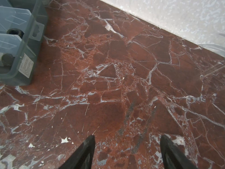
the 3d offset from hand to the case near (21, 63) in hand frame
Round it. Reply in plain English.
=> Move 7 inches left, 2 inches up and 4 inches forward.
